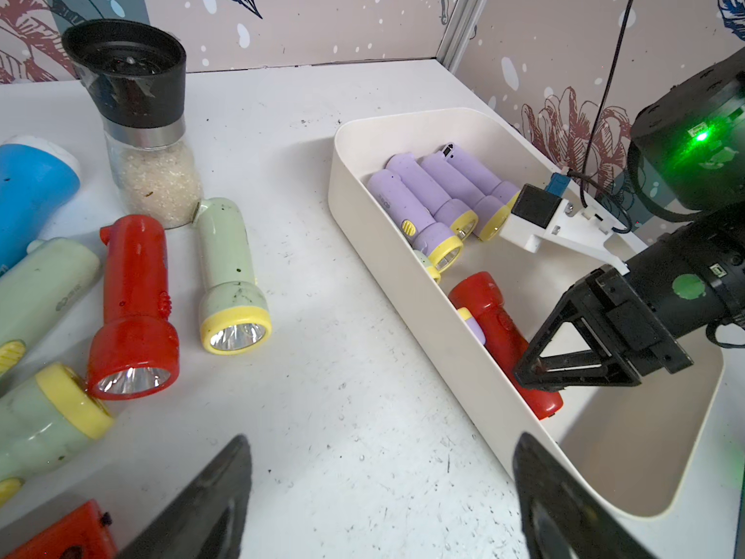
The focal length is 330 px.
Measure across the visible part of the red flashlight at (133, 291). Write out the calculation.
Actual span ~ 12.1 cm
Opposite edges: (133, 215), (133, 398)
Apparent span = 398 - 215 = 183 px
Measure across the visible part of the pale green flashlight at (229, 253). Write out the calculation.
Actual span ~ 12.0 cm
Opposite edges: (225, 198), (237, 353)
Apparent span = sqrt((237 - 225)**2 + (353 - 198)**2) = 155 px
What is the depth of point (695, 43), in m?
0.461
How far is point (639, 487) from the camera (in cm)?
21.9
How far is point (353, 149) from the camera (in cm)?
34.3
